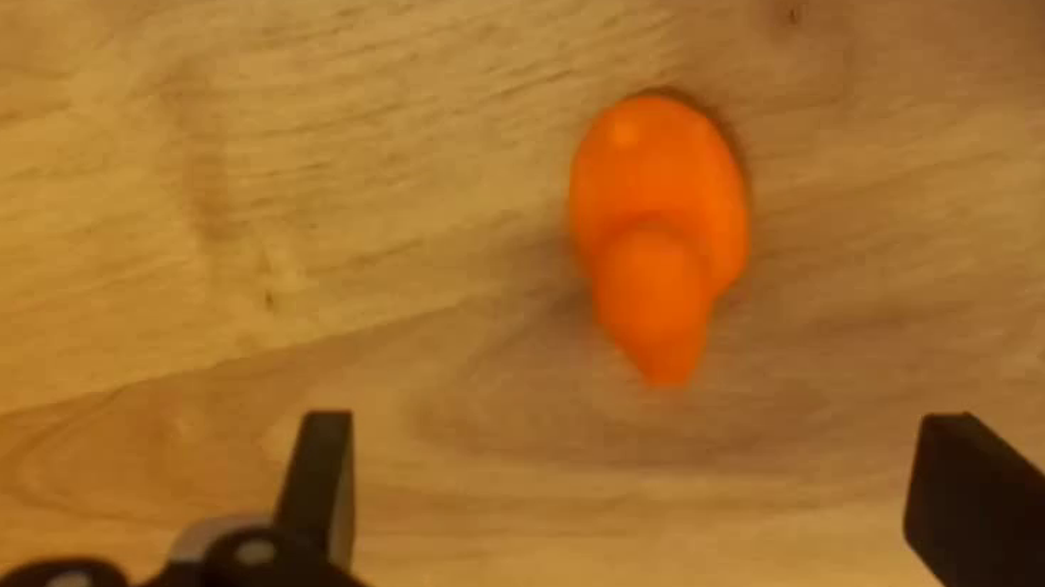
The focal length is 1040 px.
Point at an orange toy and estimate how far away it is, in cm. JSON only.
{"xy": [657, 208], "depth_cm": 20.7}
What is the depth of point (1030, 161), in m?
0.213
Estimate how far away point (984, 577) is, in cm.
13.9
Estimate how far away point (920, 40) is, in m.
0.208
